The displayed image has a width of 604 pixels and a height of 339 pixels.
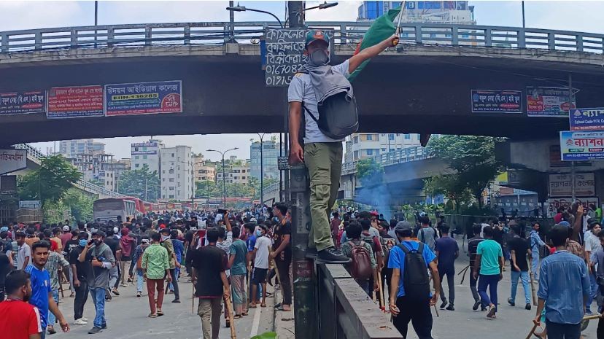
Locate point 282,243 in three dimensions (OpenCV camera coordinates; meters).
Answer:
(-0.37, 1.42, 11.61)

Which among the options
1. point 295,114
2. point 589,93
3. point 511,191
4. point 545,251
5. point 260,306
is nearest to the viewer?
point 295,114

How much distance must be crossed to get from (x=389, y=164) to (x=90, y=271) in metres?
44.3

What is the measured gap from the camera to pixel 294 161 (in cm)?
507

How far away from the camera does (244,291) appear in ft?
40.9

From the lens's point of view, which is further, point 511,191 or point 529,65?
point 511,191

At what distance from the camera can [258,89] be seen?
21922mm

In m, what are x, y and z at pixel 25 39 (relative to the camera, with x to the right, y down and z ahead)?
(-9.41, -4.42, 20.67)

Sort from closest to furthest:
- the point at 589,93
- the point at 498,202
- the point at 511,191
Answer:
the point at 589,93, the point at 498,202, the point at 511,191

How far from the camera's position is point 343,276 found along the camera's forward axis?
12.6ft

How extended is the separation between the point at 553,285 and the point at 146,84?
17.9 meters

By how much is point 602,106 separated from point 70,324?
2128 centimetres

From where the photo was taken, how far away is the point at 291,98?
4906 mm

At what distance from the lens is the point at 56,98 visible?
21.9 metres

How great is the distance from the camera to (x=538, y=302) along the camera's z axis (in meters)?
6.53

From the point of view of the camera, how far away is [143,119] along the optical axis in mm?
22766

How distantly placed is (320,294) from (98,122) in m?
20.3

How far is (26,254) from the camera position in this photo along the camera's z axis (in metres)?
12.1

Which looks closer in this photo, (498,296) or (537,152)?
(498,296)

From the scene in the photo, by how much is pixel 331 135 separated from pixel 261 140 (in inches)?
1652

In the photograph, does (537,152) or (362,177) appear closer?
(537,152)

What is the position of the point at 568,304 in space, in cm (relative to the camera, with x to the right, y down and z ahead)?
(266, 134, 604)

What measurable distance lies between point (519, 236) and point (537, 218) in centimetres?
1492
